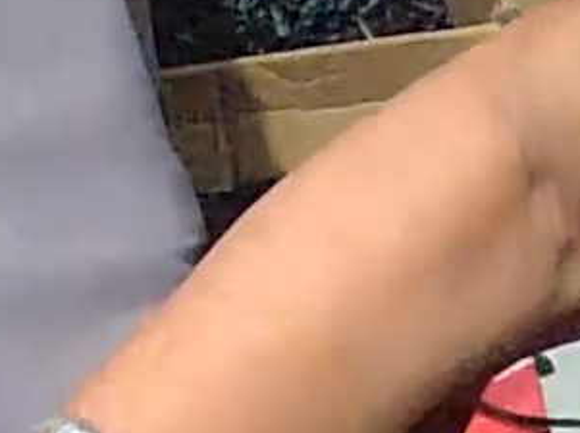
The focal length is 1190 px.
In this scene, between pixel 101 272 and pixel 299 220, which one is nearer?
pixel 299 220

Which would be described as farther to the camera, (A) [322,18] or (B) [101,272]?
(A) [322,18]

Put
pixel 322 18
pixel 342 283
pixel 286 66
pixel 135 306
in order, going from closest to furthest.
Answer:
pixel 342 283
pixel 135 306
pixel 286 66
pixel 322 18

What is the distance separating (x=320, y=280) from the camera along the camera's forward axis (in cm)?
30.5

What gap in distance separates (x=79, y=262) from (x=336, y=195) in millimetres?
89

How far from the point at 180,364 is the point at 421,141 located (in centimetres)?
9.0

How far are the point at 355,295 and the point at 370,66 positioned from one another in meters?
0.511

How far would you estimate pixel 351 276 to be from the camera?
307 millimetres

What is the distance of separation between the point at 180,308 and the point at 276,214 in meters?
0.038

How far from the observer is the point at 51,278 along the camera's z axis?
364 mm

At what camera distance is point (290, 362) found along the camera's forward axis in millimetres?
299

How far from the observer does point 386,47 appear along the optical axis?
79.3cm

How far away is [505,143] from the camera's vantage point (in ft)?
1.059

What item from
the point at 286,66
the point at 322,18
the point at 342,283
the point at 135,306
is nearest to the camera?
the point at 342,283

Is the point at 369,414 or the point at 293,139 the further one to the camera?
the point at 293,139

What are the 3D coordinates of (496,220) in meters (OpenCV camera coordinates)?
(0.056, 0.001, 0.325)

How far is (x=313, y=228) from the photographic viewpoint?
316mm

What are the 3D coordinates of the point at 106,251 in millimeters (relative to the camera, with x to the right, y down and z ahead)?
(-56, 11, 365)

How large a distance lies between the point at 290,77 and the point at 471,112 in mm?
473

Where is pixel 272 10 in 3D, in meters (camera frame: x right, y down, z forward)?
(-0.013, -0.159, 0.914)

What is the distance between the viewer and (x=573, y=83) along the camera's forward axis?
314mm

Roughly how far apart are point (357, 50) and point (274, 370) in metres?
0.516

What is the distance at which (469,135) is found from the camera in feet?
1.062
